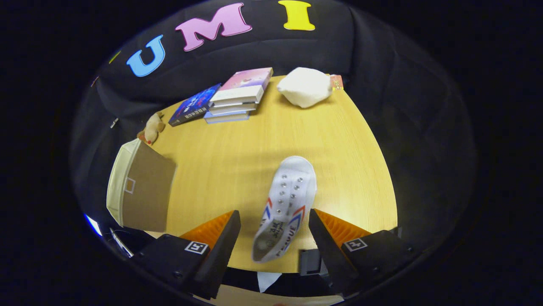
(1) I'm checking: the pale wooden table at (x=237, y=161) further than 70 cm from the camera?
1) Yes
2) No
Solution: 2)
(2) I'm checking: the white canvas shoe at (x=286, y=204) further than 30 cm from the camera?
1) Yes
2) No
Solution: 2)
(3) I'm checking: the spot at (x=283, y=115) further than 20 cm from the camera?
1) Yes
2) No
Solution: 1)
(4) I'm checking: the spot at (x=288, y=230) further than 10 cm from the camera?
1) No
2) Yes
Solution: 2)
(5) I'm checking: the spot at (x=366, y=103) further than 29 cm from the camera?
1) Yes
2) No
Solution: 1)
